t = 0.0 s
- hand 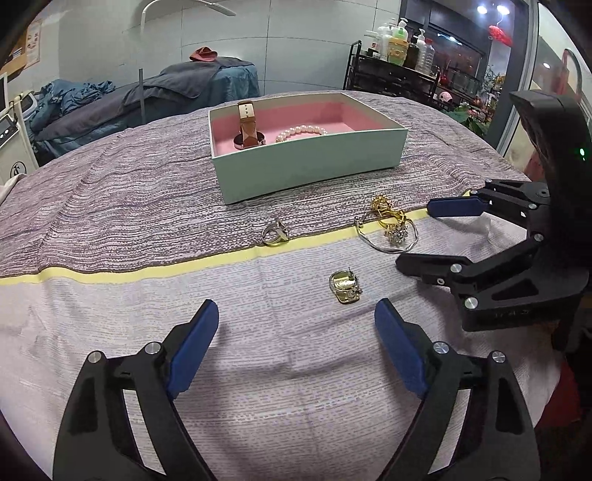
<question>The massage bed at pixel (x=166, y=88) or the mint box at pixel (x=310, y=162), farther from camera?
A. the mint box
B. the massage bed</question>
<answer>B</answer>
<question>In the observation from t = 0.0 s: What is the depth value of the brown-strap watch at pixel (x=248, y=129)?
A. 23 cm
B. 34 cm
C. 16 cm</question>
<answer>A</answer>
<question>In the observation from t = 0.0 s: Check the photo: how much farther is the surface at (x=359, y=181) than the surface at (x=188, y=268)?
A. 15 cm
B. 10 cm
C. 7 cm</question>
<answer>C</answer>
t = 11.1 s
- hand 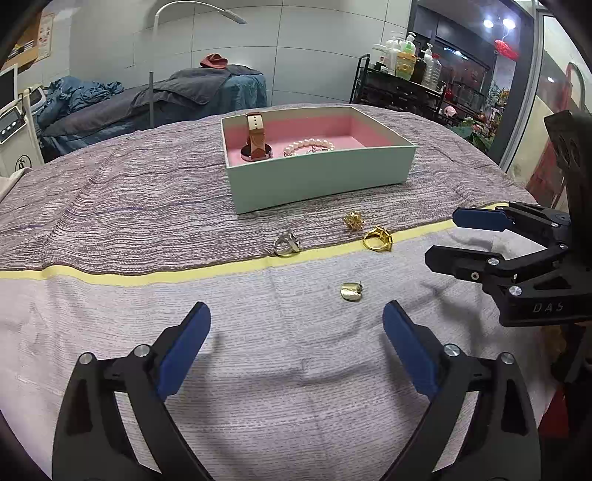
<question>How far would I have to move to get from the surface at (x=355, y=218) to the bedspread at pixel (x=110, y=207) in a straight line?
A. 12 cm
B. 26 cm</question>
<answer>B</answer>
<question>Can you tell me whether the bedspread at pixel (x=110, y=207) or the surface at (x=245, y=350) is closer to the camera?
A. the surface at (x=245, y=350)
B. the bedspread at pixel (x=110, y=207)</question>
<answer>A</answer>
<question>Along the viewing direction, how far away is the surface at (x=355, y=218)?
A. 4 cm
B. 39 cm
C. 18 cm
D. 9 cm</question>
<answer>C</answer>
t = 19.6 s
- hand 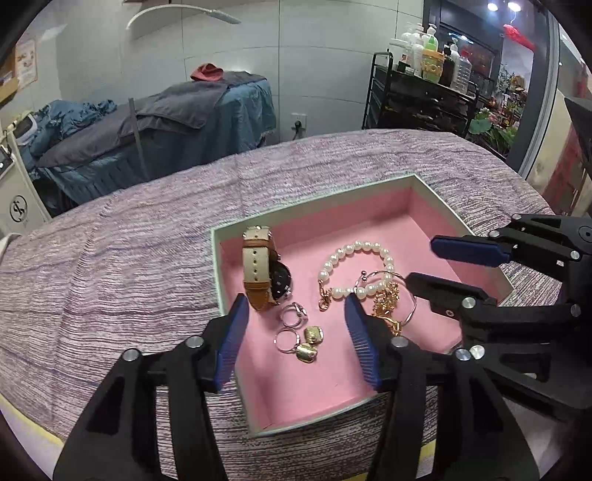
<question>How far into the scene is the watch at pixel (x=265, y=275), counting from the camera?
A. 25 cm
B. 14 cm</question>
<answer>B</answer>
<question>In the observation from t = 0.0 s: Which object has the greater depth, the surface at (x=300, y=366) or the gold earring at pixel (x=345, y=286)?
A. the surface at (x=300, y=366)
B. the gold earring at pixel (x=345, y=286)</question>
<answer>B</answer>
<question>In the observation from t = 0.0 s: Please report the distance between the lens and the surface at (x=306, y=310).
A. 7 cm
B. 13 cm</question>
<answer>B</answer>
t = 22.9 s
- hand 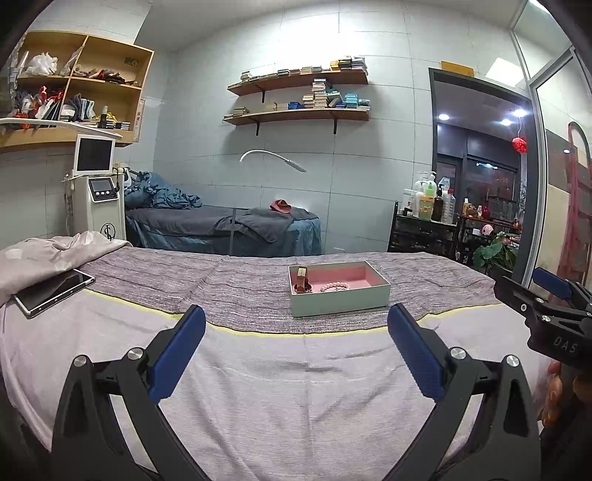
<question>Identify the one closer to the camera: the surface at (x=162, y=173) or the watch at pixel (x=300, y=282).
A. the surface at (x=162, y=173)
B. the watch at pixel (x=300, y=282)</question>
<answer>B</answer>
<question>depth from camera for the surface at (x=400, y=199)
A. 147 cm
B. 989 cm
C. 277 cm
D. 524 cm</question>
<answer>A</answer>
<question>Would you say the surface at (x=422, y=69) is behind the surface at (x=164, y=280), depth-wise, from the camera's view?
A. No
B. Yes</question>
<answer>B</answer>
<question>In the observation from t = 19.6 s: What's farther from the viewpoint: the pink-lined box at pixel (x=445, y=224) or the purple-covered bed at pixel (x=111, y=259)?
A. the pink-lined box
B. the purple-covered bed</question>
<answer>B</answer>
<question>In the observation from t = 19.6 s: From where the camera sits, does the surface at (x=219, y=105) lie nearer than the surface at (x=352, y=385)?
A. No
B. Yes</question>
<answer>A</answer>
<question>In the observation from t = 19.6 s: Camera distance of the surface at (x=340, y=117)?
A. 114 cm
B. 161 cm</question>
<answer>A</answer>
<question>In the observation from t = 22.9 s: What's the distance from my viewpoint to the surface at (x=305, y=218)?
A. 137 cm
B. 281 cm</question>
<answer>A</answer>
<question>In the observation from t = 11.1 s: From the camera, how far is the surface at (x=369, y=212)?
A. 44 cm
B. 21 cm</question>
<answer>B</answer>
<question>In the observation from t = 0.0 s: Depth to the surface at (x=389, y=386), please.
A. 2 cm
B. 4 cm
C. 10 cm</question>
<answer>C</answer>
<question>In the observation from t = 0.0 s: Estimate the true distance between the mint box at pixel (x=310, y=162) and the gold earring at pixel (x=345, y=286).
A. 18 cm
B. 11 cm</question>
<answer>B</answer>
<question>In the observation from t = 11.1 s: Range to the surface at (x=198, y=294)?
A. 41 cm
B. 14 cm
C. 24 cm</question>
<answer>B</answer>
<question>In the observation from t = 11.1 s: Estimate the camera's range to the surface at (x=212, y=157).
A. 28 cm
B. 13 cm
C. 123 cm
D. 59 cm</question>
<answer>A</answer>
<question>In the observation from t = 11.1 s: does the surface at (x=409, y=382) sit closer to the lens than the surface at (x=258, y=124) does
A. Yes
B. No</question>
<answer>A</answer>
